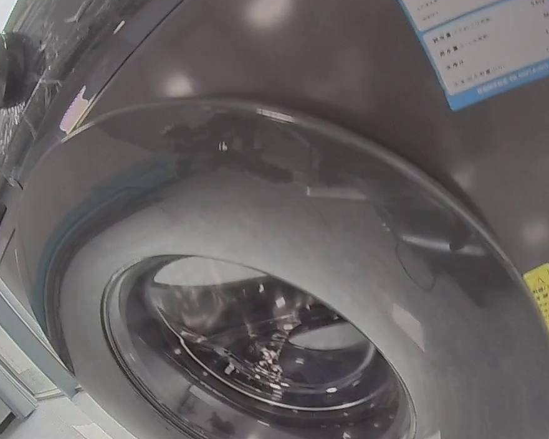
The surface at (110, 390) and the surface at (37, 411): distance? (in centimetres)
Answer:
Close to 318.0 cm.
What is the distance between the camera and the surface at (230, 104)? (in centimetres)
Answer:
17.0 cm.
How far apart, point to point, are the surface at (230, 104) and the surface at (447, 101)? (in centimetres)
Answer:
I'd say 10.5 cm.
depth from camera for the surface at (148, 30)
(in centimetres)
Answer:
16.4 cm from the camera.
